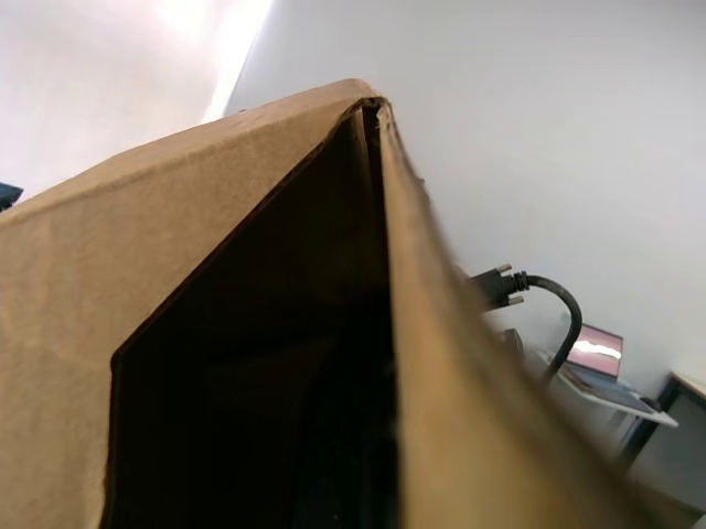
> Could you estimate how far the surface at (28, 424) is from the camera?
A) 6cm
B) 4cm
A
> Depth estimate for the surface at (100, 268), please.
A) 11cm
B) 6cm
B
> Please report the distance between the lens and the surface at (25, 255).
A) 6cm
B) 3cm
A
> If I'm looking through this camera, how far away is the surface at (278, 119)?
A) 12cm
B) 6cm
B
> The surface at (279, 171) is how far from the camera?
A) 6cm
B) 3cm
A
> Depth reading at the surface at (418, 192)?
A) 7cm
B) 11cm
A
